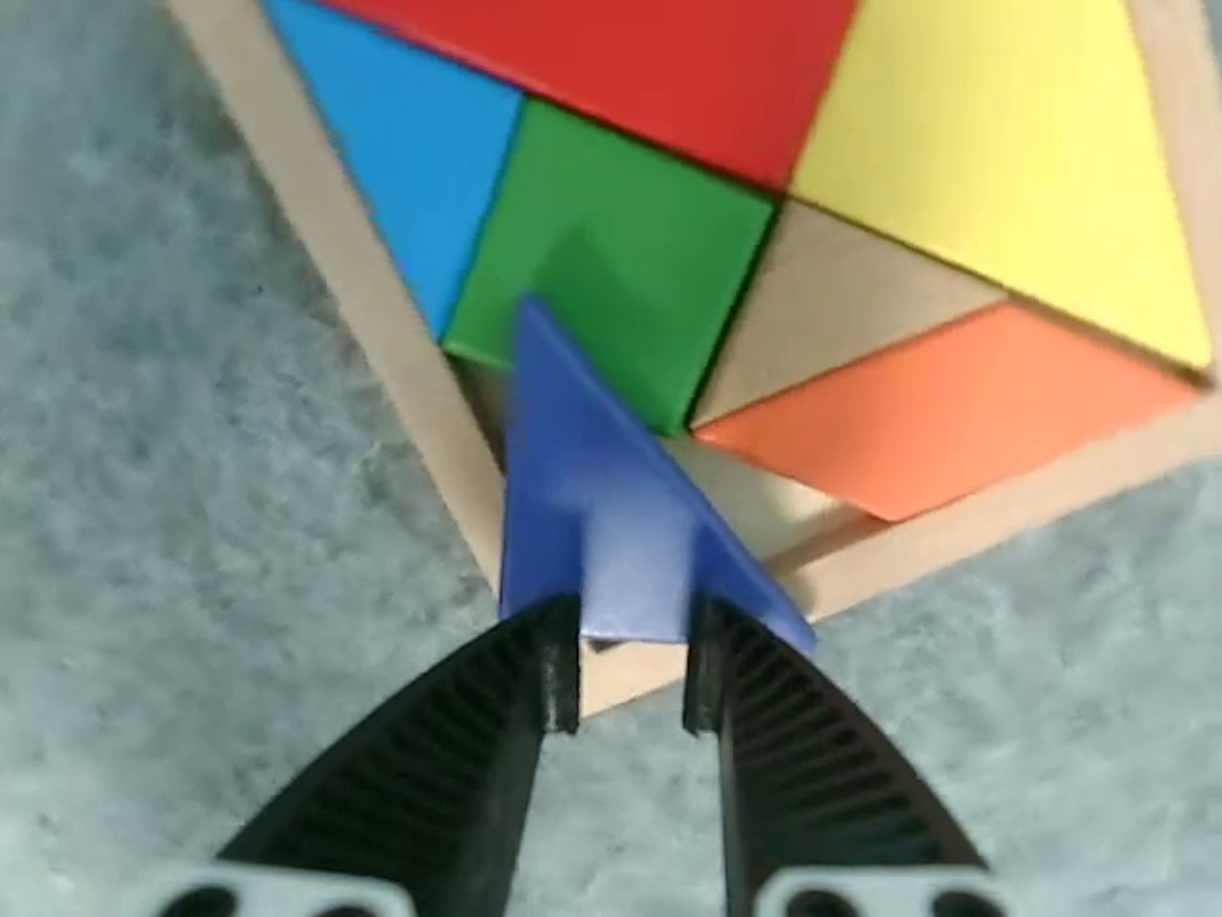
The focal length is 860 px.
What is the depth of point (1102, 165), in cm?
12.0
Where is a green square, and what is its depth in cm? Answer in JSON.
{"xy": [611, 251], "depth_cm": 11.7}
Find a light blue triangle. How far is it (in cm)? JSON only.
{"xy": [403, 134], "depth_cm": 11.3}
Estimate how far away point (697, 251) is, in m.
0.118
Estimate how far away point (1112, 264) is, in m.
0.124
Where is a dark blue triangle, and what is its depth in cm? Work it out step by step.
Position in the image: (602, 518)
Opposite edges: (501, 614), (678, 466)
Span in pixels = √((678 − 501)² + (614 − 466)²) = 231 px
True span ≈ 3.6 cm
Distance from the camera = focal length × true span ÷ span in pixels = 860 × 3.6 ÷ 231 = 13.4 cm
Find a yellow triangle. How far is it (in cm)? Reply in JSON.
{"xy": [1012, 155], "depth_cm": 11.8}
